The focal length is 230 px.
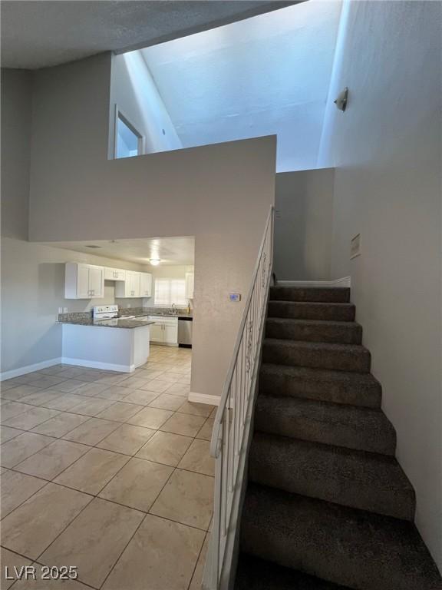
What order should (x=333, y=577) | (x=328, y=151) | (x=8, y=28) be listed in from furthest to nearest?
(x=328, y=151), (x=8, y=28), (x=333, y=577)

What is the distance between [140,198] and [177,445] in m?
3.26

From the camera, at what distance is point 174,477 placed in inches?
75.1

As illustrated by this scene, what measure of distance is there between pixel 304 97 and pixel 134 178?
176 inches

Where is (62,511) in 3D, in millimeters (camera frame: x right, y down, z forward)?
(-1095, 1493, 1598)

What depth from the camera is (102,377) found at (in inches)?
161

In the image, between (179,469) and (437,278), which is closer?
(437,278)

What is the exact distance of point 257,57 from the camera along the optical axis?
456cm

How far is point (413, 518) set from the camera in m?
1.26

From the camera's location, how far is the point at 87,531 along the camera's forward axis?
1.46 meters

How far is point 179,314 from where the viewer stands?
22.9 ft

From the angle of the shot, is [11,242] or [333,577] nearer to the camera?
[333,577]

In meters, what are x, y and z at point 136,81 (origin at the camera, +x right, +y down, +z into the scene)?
(-1.68, -4.27, 4.63)

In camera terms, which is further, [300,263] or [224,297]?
[300,263]

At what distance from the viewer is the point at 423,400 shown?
125 cm

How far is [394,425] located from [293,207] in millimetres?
3917

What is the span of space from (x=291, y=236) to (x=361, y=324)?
2.63 meters

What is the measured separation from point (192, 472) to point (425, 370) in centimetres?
188

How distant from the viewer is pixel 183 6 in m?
3.15

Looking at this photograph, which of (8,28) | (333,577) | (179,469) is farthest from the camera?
(8,28)

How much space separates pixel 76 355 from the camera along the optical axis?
475cm

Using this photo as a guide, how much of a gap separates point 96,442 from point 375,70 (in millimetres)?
4473

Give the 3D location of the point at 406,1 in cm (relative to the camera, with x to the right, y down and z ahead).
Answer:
(126, -198, 157)
